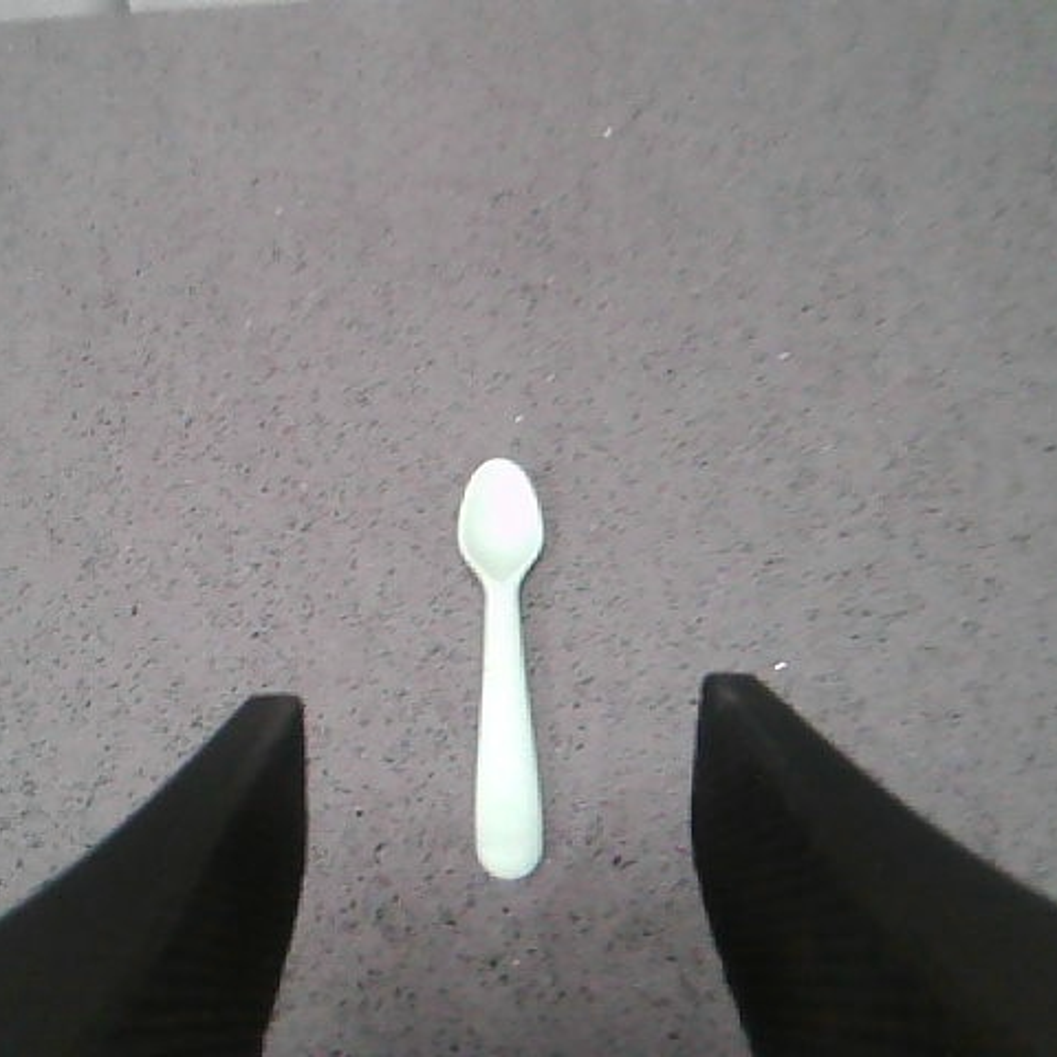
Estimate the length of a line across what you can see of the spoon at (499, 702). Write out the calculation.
Physical size ≈ 15.8 cm
Opposite edges: (499, 459), (499, 877)
Size in pixels = 877 - 459 = 418 px
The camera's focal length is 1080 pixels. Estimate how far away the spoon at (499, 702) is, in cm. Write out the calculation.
Distance = focal length × physical size / size in pixels = 1080 × 15.8 / 418 = 40.8 cm
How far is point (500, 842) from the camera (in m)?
0.35
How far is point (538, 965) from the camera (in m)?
0.33
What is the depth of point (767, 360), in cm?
46.7
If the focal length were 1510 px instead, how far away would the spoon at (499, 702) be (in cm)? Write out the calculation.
Distance = focal length × physical size / size in pixels = 1510 × 15.8 / 418 = 57.1 cm
